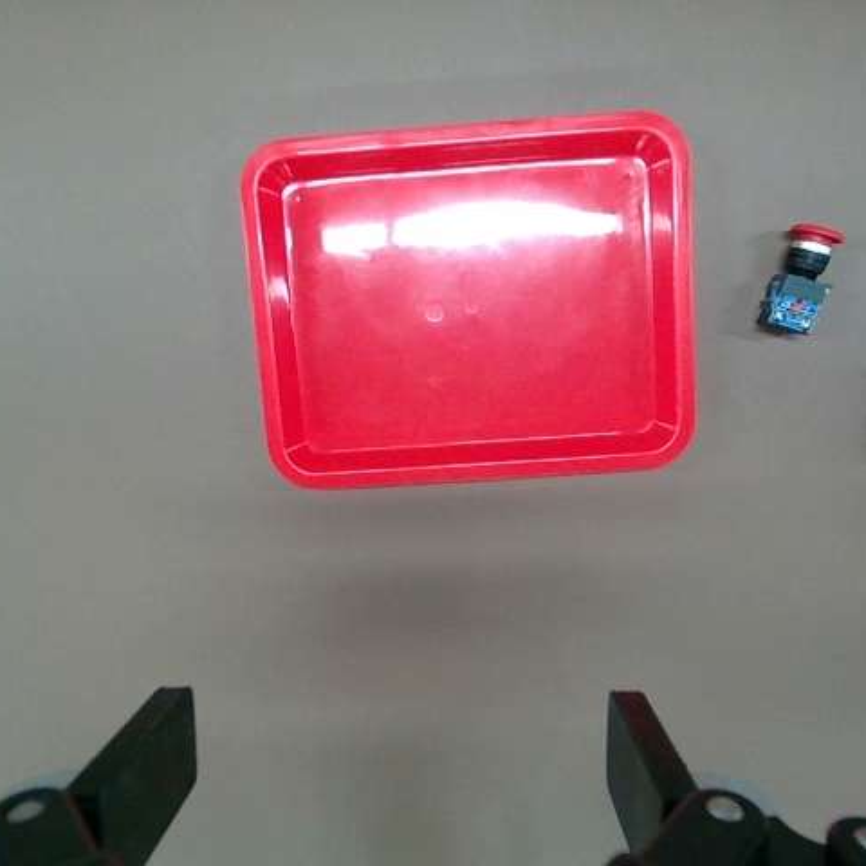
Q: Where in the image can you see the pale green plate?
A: not found
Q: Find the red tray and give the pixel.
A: (469,298)
